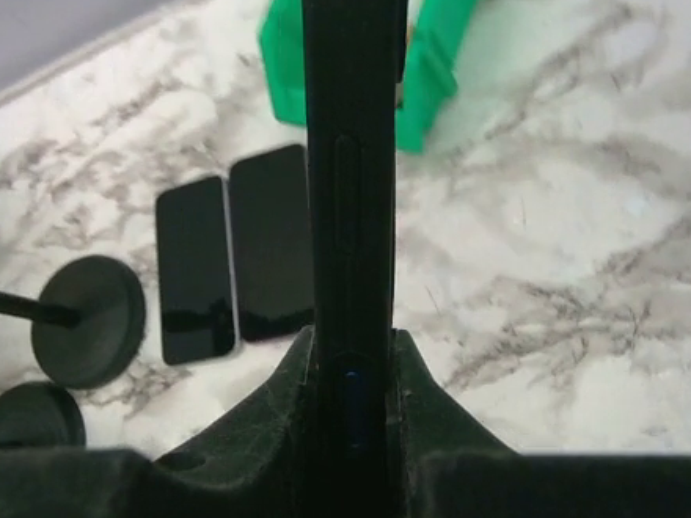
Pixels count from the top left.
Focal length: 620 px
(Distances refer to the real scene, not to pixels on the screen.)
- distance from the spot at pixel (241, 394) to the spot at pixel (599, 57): 34.5 cm
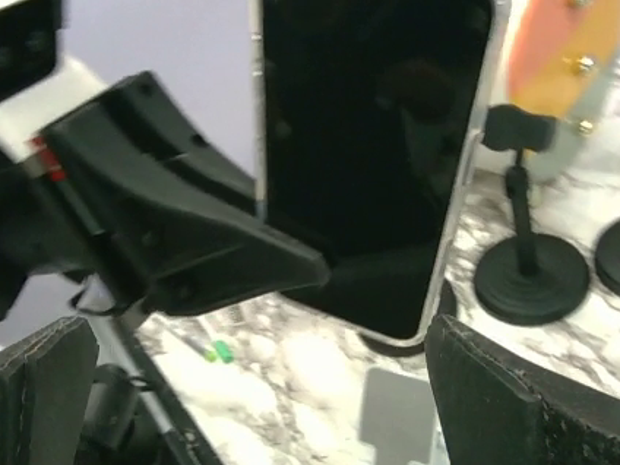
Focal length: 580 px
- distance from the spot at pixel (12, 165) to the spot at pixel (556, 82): 50.7 cm
